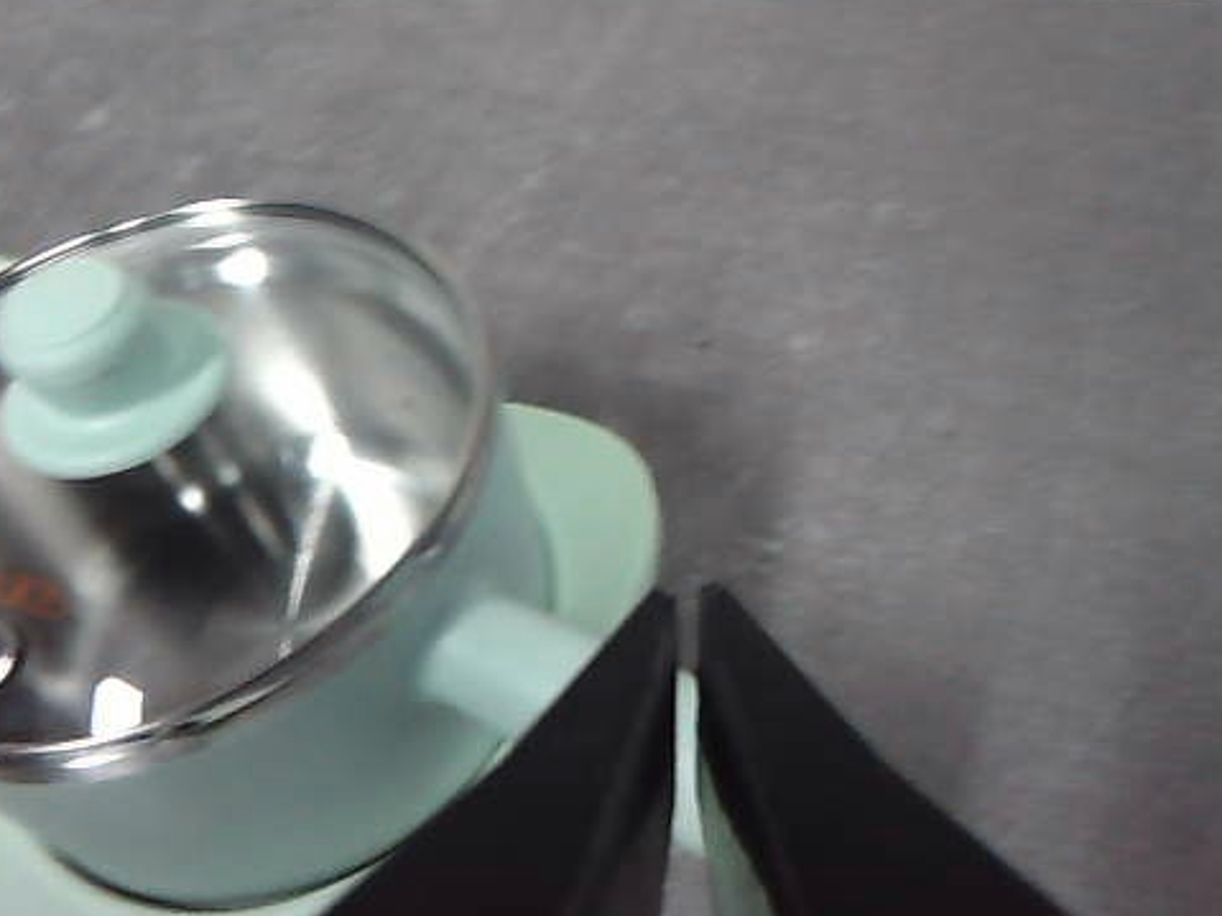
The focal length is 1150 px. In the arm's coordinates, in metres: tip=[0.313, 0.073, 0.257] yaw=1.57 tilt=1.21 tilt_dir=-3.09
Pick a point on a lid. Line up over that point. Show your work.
Lid: pixel (131, 547)
Going straight down, the gripper lands: below the image
Error right in the image ≈ -0.156 m
Error up in the image ≈ 0.112 m
Image right, in the arm's axes = (cos(yaw), sin(yaw)) = (cos(1.57), sin(1.57)) = (0.001, 1.000)
Image up, in the arm's axes = (-sin(yaw), cos(yaw)) = (-1.000, 0.001)
Move = error right * image right + error up * image up = -0.156 * (0.001, 1.000) + 0.112 * (-1.000, 0.001) = (-0.112, -0.156) m
New position = tip + move = (0.313, 0.073) + (-0.112, -0.156) = (0.201, -0.083) m
Length of the move = sqrt((-0.112)^2 + (-0.156)^2) = 0.192 m
Lined up to begin with (within 0.02 m)? 0.192 >= 0.02, so no
